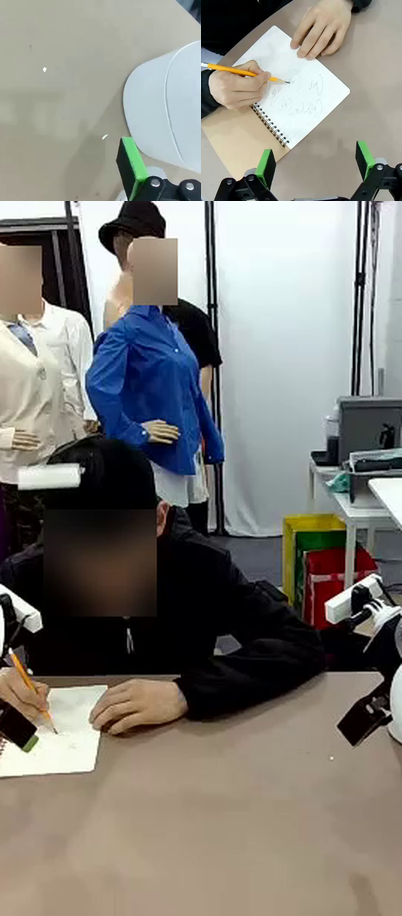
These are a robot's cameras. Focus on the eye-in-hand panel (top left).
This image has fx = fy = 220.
What's the length of the vector from the white round bin at (185,105) to the spot at pixel (119,108)? [mm] Leave out the unit. -> 114
Find the depth of the white round bin at (185,105). [mm] Leave out the unit. -> 170
Estimate how far from the lens the spot at pixel (49,43) is. [mm] Leave out the unit. -> 249
